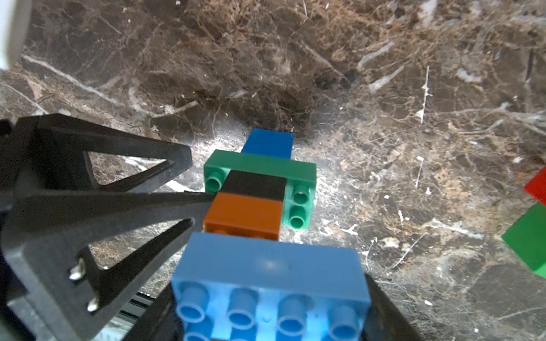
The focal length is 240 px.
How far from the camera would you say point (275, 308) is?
0.081 metres

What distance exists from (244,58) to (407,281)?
9.10 inches

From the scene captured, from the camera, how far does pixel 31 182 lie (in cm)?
10.5

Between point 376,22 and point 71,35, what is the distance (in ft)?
0.708

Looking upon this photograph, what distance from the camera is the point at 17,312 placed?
87 mm

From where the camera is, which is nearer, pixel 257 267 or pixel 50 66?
pixel 257 267

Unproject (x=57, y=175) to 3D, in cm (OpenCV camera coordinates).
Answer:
(-12.3, 0.2, 13.6)

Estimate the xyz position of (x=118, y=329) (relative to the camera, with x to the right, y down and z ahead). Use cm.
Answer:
(-20.9, 20.0, 33.7)

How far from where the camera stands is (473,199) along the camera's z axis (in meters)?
0.184

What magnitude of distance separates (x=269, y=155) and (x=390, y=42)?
100mm

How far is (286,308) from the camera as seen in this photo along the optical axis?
77mm

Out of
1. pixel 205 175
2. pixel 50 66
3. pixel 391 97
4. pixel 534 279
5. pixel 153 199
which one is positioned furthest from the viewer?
pixel 534 279

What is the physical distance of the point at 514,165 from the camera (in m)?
0.168

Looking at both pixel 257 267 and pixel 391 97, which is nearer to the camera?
pixel 257 267

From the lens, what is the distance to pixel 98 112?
0.196 metres

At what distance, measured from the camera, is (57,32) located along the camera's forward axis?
6.74 inches

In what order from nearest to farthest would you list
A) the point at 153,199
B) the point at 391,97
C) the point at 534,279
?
the point at 153,199 < the point at 391,97 < the point at 534,279

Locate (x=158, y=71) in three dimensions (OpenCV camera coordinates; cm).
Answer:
(-8.6, -6.9, 17.4)

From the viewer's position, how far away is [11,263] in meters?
0.078

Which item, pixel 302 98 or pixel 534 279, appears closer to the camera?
pixel 302 98

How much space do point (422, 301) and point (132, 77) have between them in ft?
1.034

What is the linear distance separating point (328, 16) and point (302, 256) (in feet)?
0.433

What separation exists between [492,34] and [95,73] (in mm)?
271
